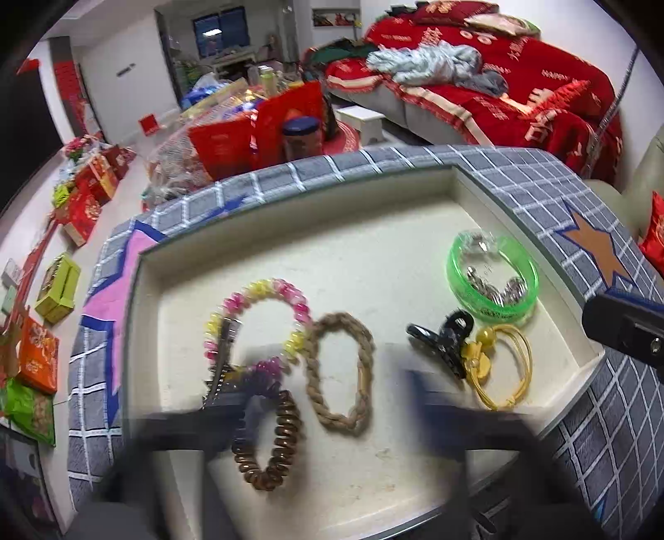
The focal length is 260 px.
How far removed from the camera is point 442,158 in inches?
10.65

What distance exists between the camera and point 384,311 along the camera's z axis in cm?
15.5

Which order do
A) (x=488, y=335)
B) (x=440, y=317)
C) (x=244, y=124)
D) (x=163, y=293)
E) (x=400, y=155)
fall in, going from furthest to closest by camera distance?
(x=244, y=124) > (x=400, y=155) > (x=163, y=293) > (x=440, y=317) > (x=488, y=335)

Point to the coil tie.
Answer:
(265,440)

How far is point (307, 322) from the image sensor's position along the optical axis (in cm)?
14.8

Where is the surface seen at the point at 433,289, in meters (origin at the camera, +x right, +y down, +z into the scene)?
(0.065, 0.003, 0.162)

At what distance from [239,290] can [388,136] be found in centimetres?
168.0

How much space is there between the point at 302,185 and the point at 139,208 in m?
1.70

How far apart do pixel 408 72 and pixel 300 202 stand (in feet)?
4.50

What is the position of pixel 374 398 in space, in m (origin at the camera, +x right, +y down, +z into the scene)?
(0.021, 0.060, 0.125)

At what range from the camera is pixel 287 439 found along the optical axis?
4.12 inches

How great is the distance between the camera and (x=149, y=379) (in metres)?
0.13

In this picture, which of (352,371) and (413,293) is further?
(413,293)

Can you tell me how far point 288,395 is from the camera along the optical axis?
0.12 m

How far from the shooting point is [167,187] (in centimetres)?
51.7

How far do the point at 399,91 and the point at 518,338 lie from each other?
4.773ft

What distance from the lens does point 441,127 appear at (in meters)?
0.96

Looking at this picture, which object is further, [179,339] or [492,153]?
[492,153]
